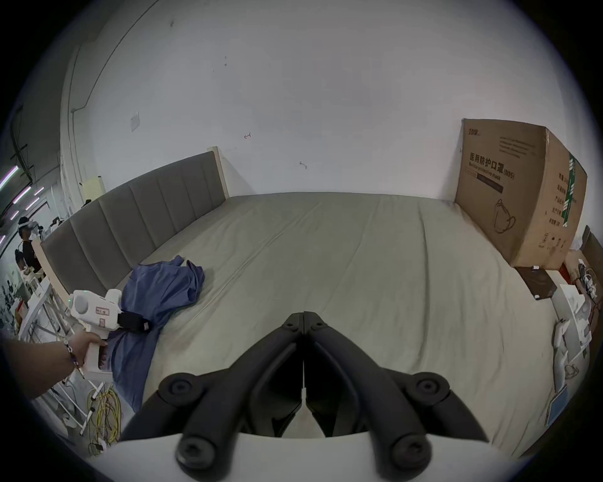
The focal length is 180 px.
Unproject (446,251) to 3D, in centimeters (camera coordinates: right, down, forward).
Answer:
(46.1, 3.3, 44.3)

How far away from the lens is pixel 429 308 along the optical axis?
0.303 m

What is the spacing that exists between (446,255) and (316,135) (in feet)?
2.728

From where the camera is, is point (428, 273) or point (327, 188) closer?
point (428, 273)

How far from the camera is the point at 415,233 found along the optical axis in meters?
0.548

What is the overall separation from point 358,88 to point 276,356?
104.7 centimetres

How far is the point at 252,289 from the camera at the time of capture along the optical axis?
1.375 ft

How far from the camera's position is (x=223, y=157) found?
1067 mm

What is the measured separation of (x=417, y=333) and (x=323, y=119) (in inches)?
38.61

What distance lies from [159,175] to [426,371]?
1.164 metres

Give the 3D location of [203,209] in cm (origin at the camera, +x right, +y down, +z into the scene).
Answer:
(-60.0, -19.3, 97.3)

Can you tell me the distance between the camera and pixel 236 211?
3.036 ft

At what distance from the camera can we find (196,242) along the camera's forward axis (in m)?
0.673

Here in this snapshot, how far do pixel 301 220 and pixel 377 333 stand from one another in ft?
1.714

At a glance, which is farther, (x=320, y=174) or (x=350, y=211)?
(x=320, y=174)

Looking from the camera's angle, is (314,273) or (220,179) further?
(220,179)

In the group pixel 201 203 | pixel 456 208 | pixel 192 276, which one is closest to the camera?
pixel 192 276

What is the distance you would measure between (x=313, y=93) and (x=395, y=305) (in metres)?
1.000

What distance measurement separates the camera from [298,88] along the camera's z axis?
2.363 ft

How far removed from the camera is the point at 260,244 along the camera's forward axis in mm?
599

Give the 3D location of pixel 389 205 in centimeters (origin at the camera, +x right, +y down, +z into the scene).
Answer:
(41.8, -17.1, 77.3)

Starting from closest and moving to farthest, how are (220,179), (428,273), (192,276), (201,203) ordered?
1. (428,273)
2. (192,276)
3. (201,203)
4. (220,179)

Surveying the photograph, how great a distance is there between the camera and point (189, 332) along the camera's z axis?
0.316 m
